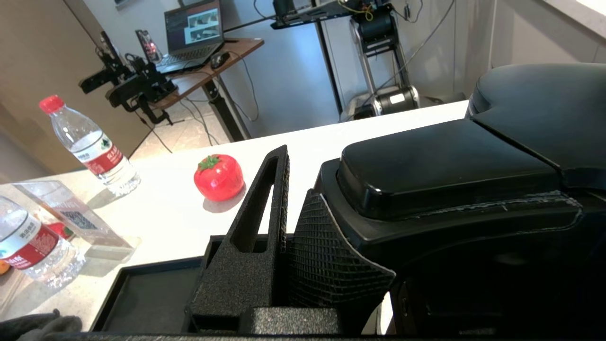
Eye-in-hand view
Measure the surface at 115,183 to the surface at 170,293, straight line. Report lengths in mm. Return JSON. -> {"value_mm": 312}
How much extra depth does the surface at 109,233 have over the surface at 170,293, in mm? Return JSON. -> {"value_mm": 63}
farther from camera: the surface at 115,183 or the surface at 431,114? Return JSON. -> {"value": "surface at 115,183"}
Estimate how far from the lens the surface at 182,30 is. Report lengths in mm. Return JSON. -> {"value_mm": 1444}
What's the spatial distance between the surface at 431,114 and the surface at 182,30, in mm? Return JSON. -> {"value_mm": 1349}
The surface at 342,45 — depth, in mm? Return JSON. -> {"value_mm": 1608}
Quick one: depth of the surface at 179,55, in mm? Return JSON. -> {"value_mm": 1406}
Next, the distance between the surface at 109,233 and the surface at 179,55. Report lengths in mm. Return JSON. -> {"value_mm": 1175}
